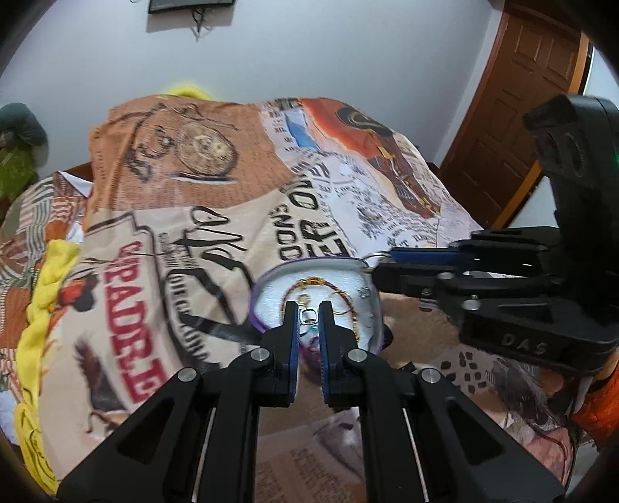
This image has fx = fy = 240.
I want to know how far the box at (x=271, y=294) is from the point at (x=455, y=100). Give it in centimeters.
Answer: 222.8
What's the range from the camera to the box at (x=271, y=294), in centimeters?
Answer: 17.0
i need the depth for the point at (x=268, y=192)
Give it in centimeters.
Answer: 36.8
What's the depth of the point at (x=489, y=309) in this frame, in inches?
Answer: 2.8
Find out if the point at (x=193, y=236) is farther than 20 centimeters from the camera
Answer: Yes.
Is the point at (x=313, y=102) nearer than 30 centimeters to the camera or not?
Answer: No.
